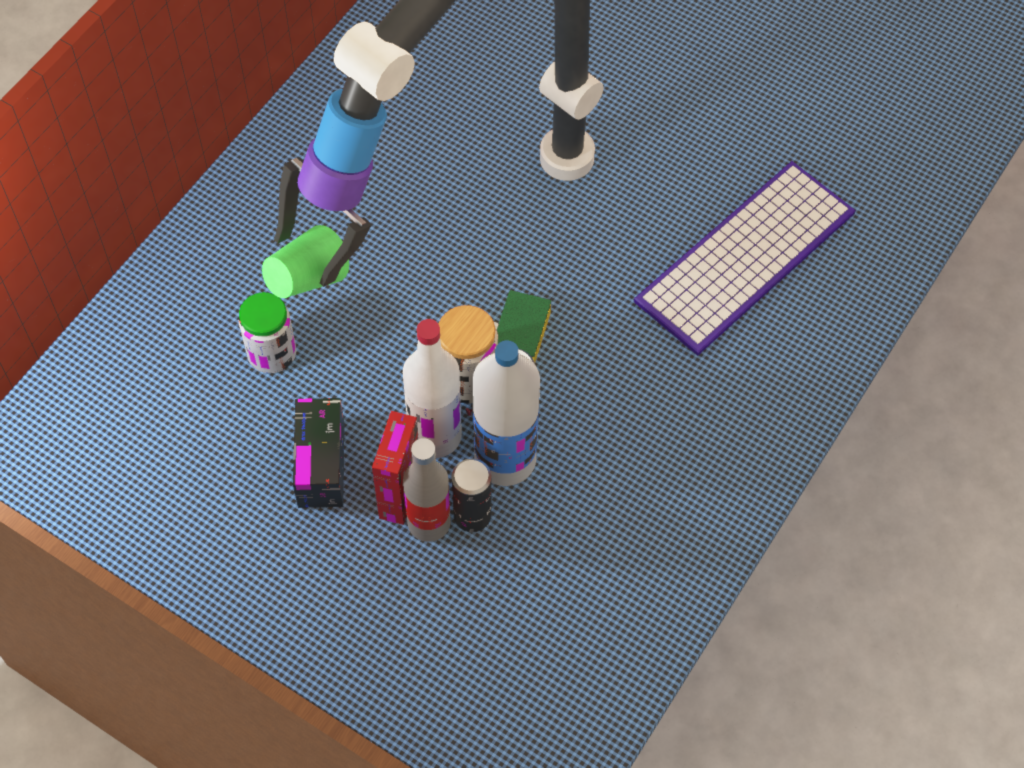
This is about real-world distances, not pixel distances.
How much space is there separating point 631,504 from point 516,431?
0.23 metres

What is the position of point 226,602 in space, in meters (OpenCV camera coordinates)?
(-0.389, 0.298, 2.408)

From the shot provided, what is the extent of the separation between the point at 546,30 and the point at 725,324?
0.62 m

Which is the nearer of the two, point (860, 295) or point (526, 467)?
point (526, 467)

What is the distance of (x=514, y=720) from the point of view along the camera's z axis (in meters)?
2.33

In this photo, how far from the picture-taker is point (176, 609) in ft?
7.88

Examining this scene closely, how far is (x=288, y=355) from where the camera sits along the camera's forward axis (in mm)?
2553

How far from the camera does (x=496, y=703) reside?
2.34 meters

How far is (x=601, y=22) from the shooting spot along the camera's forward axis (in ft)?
9.49

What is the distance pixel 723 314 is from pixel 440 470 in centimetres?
54.4

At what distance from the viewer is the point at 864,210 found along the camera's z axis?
2.72m

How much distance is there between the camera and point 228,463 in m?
2.51

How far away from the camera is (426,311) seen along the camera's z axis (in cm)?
262.9

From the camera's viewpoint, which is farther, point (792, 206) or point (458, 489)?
point (792, 206)

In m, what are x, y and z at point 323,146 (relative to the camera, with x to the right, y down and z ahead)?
(-0.228, -0.288, 2.140)

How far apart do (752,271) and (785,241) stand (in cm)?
7.6
